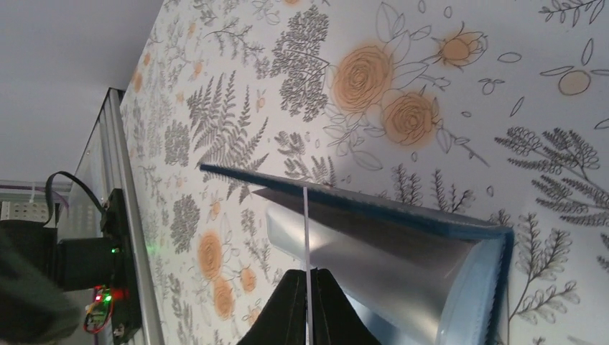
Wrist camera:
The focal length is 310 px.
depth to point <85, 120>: 0.574 m
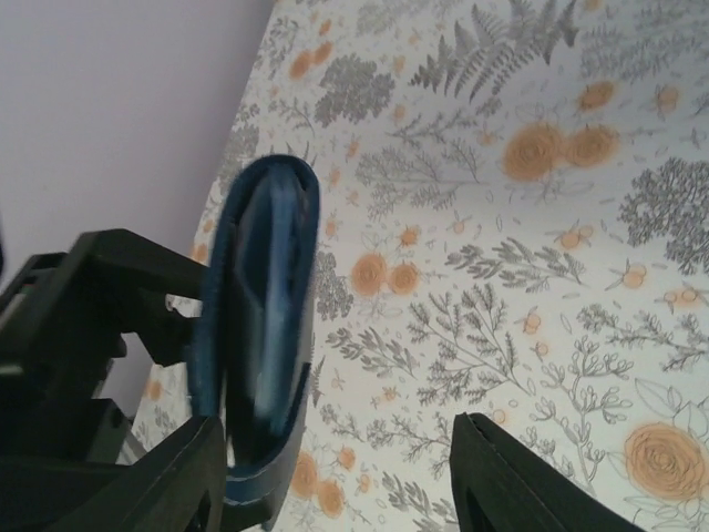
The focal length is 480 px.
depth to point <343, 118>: 0.527 m
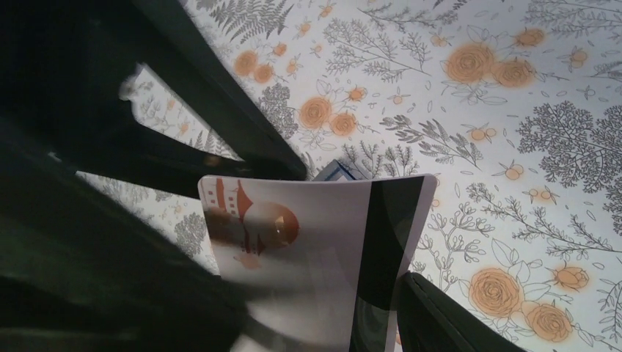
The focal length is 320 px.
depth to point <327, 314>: 0.091 m
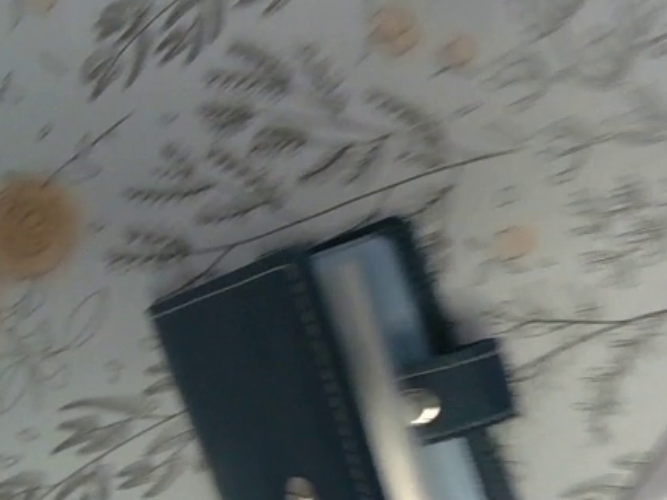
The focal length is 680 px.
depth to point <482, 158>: 0.190 m
